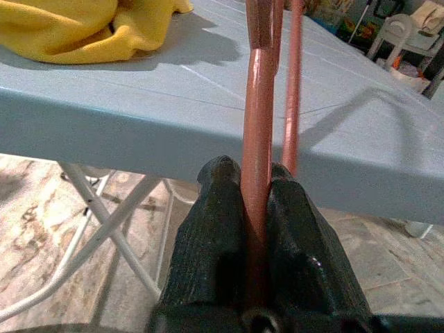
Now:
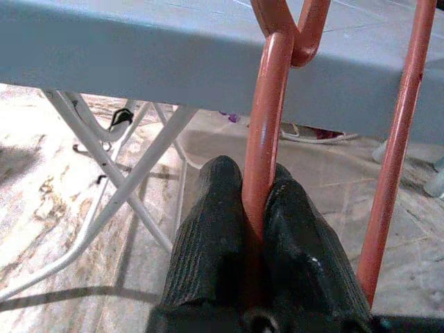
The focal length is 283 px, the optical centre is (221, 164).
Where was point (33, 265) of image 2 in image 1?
[6, 298]
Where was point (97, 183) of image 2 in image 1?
[82, 213]
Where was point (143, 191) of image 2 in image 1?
[128, 223]
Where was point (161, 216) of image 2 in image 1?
[144, 249]
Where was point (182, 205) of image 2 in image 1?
[166, 238]
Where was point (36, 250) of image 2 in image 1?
[10, 282]
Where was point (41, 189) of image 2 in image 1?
[24, 216]
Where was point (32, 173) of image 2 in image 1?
[16, 200]
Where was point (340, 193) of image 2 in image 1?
hidden
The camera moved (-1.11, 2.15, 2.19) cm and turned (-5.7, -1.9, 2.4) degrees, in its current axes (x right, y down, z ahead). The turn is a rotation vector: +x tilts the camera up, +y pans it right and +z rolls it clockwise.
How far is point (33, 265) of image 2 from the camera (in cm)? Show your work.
Match in image 1: (6, 298)
Lens distortion: small
Without the rotation = (6, 298) rotated by (5.7, 1.9, -2.4) degrees = (34, 270)
Disparity in y = 270 - 265 = 5 px, too small to triangulate
Depth by eye ~ 73.3 cm
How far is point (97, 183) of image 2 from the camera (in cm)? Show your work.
Match in image 1: (82, 213)
Lens distortion: small
Without the rotation = (82, 213) rotated by (5.7, 1.9, -2.4) degrees = (97, 189)
Disparity in y = 189 - 183 = 6 px, too small to triangulate
Depth by eye ~ 95.1 cm
